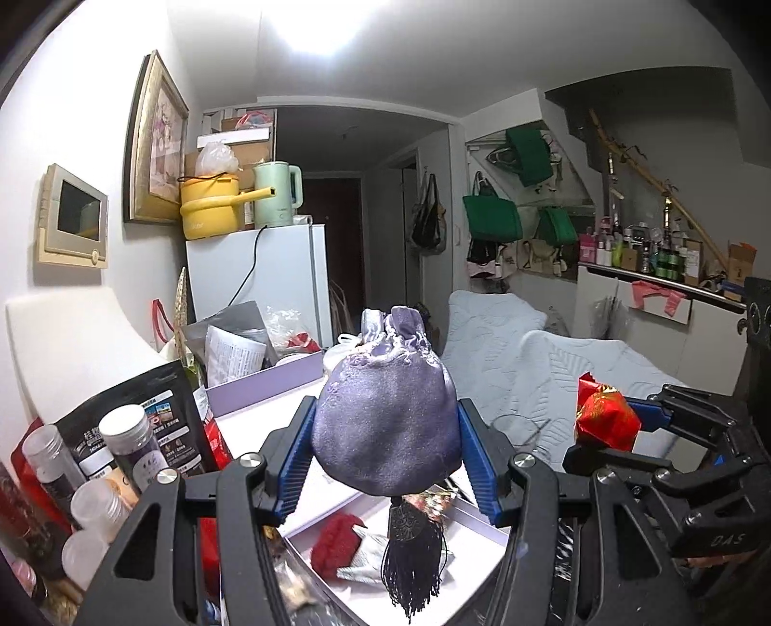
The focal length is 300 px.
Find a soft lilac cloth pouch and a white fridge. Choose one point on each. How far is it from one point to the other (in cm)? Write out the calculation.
Soft lilac cloth pouch: at (386, 431), depth ≈ 9.4 cm
White fridge: at (287, 277), depth ≈ 100.0 cm
Gap across the image ≈ 39.8 cm
Depth gap = 100.0 - 9.4 = 90.6 cm
Distance = √(gap across the image² + depth gap²) = √(39.8² + 90.6²) = 99.0 cm
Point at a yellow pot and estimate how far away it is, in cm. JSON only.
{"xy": [210, 212], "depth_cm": 79.3}
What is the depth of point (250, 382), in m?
0.44
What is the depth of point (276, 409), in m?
0.46
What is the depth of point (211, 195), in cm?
77.2
